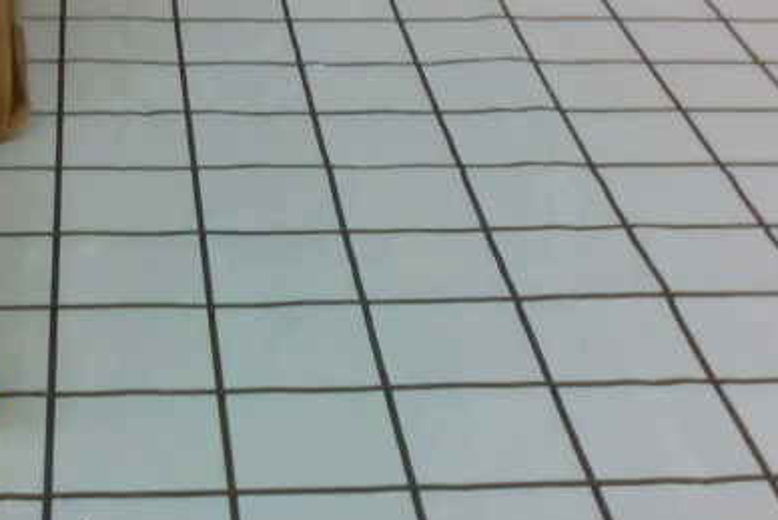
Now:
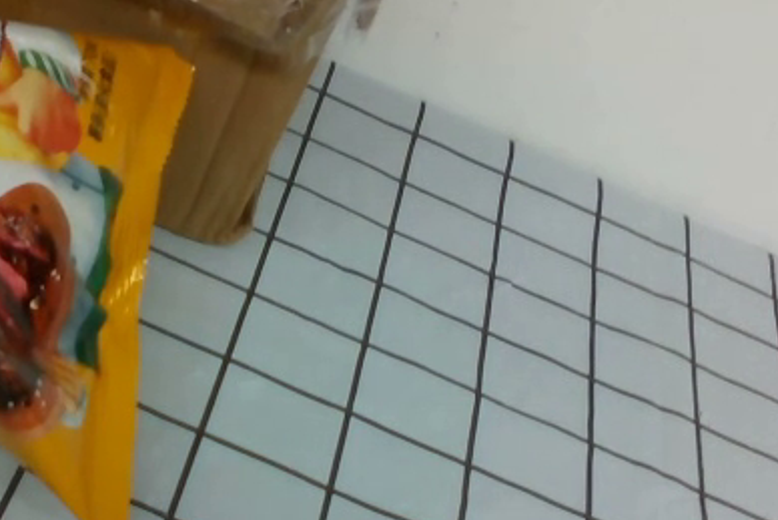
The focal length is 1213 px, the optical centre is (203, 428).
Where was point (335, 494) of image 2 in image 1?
[218, 308]
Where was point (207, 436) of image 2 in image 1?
[62, 308]
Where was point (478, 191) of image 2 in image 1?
[256, 0]
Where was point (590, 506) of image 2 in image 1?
[483, 219]
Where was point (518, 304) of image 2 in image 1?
[336, 78]
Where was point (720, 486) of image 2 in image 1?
[607, 152]
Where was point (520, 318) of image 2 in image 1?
[343, 88]
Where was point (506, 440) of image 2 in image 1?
[374, 196]
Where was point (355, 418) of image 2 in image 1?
[211, 235]
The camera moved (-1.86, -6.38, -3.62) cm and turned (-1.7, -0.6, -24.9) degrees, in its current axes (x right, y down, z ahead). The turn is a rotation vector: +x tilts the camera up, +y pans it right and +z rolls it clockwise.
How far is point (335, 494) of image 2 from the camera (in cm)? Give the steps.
In image 1: (218, 308)
Lens distortion: small
Corrected for the turn = (218, 308) rotated by (1.7, 0.6, 24.9) degrees = (287, 293)
Disparity in y = 293 - 494 = -201 px
Pixels from centre = 293 - 428 = -135 px
Depth = (focal length * move down - pixels from centre * move ahead) / disparity = (1213 * (-6.38) - (-135) * (-3.62)) / (-201) = (-7738.94 - 488.7) / (-201) = -8227.64 / (-201) = 40.9 cm
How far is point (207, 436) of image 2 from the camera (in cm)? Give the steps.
In image 1: (62, 308)
Lens distortion: small
Corrected for the turn = (62, 308) rotated by (1.7, 0.6, 24.9) degrees = (145, 227)
Disparity in y = 227 - 436 = -209 px
Pixels from centre = 227 - 428 = -201 px
Depth = (focal length * move down - pixels from centre * move ahead) / disparity = (1213 * (-6.38) - (-201) * (-3.62)) / (-209) = (-7738.94 - 727.62) / (-209) = -8466.56 / (-209) = 40.5 cm
